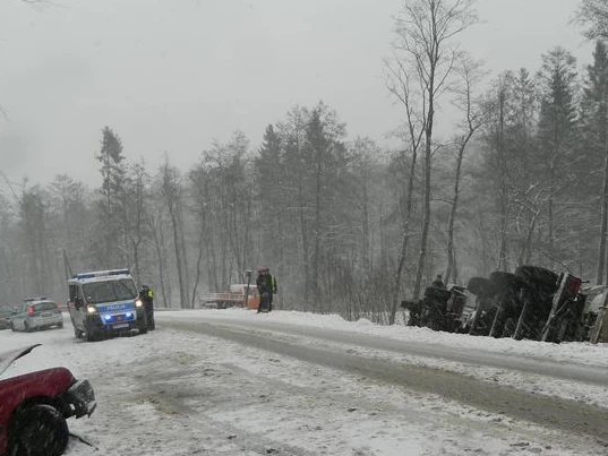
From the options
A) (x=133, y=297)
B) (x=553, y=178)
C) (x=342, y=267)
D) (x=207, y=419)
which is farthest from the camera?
(x=553, y=178)

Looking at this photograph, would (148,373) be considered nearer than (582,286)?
Yes

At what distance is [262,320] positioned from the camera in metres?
21.8

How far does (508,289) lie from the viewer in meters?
13.6

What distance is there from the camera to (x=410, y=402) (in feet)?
23.6

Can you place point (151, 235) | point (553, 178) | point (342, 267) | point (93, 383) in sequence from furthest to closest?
point (151, 235) > point (553, 178) > point (342, 267) > point (93, 383)

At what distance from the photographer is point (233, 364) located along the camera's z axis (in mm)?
11139

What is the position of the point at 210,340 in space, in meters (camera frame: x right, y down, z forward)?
(-2.59, 3.09, 15.76)

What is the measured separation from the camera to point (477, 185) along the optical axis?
1648 inches

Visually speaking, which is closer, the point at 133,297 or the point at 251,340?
the point at 251,340

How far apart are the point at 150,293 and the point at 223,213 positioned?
36928 millimetres

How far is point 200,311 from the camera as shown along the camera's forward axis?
33.0 metres

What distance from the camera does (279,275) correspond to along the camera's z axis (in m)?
55.3

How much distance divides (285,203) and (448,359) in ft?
132

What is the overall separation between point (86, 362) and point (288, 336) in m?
5.13

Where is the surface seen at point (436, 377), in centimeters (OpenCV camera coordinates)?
(203, 229, 873)

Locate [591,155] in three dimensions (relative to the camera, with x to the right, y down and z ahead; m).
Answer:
(16.64, -4.19, 32.85)

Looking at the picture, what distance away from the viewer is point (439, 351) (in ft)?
37.7

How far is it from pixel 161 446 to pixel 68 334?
20953 mm

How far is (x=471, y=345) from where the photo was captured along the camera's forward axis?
12.1 m

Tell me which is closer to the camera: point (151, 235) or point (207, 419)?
point (207, 419)

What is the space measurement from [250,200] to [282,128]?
311 inches

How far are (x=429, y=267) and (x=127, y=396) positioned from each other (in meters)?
26.7
